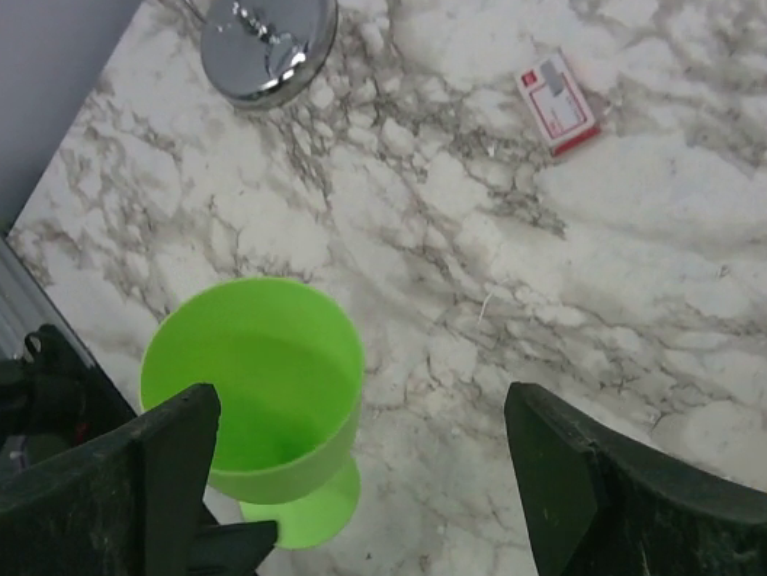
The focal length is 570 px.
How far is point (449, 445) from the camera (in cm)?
42.9
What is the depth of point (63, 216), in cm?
65.1
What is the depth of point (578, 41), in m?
0.419
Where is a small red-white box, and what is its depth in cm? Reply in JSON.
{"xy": [567, 122], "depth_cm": 40.2}
